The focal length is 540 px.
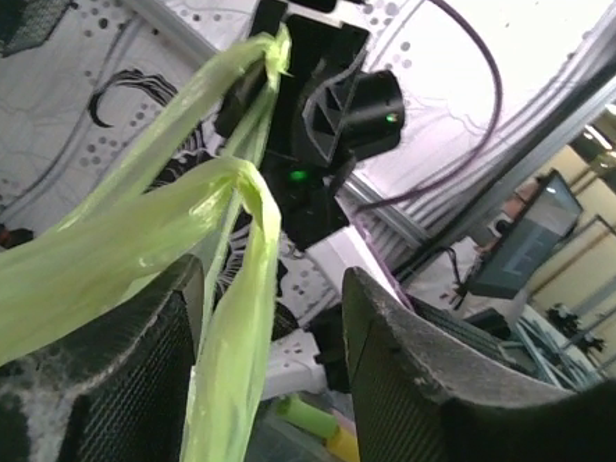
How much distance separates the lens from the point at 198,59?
0.788m

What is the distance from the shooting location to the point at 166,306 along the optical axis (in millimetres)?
104

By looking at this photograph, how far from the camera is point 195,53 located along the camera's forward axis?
2.573ft

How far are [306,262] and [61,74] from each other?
19.85 inches

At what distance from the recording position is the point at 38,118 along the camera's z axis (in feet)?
2.728

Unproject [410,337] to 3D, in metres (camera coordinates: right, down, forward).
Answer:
(0.017, 0.018, 0.094)

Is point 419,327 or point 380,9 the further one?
point 380,9

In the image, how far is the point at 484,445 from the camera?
5.3 cm

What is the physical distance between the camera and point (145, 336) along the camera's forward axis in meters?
0.089

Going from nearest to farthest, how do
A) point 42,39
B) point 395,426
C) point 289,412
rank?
point 395,426 → point 42,39 → point 289,412

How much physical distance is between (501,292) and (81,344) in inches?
34.74

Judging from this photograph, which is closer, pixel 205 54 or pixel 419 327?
pixel 419 327

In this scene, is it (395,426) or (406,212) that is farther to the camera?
(406,212)

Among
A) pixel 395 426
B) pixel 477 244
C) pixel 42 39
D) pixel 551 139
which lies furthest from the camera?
pixel 477 244

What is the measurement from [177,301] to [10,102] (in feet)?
2.833

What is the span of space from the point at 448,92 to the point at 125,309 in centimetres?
80.0

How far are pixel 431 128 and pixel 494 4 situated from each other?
7.71 inches

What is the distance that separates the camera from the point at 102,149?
856 millimetres

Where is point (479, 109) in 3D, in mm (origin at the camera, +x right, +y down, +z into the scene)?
(263, -188, 839)

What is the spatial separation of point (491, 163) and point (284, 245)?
366 mm

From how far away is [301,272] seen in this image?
96.6 cm

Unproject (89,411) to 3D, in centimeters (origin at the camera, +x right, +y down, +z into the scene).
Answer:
(-2.5, 2.0, 6.0)

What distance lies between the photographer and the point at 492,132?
2.814 ft
